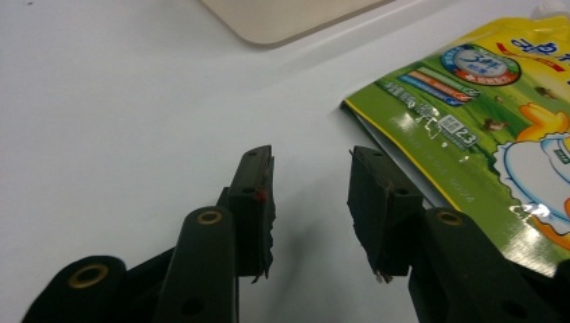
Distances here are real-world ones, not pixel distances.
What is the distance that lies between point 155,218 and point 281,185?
6.2 cm

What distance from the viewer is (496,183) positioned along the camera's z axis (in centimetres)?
12.3

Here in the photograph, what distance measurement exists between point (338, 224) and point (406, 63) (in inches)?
5.17

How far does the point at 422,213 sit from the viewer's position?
71mm

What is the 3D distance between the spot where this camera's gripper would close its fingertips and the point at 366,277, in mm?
54

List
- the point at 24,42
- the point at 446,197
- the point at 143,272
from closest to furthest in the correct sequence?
the point at 143,272 < the point at 446,197 < the point at 24,42

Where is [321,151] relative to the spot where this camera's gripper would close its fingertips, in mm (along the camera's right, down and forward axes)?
(10, -8, 47)

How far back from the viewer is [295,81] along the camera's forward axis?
189 mm

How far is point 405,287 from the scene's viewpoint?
11.9 cm

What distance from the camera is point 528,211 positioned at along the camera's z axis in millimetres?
117

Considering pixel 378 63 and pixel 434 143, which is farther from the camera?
pixel 378 63

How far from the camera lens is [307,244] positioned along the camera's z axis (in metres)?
0.130

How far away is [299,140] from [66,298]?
126mm

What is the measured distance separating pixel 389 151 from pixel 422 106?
1.10 inches

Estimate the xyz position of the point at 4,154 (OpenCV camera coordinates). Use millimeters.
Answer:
(-149, -4, 154)

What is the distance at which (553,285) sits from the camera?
0.060 m

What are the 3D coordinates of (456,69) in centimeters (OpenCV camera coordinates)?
(9.8, -5.3, 16.5)

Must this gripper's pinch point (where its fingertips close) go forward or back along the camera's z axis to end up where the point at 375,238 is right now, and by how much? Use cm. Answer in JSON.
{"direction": "back", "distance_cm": 3.3}

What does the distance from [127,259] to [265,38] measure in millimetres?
163

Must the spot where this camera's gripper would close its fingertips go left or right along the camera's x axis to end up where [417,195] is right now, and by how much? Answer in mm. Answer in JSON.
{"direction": "right", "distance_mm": 23}

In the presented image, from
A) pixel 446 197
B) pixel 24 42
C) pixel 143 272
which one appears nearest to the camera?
pixel 143 272

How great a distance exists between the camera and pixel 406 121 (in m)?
0.146

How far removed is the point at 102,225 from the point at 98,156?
0.136ft

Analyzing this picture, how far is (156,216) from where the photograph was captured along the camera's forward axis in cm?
13.6

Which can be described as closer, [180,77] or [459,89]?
[459,89]

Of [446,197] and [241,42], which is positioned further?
[241,42]

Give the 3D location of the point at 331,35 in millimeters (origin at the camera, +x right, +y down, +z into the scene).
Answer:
(35, -94, 218)
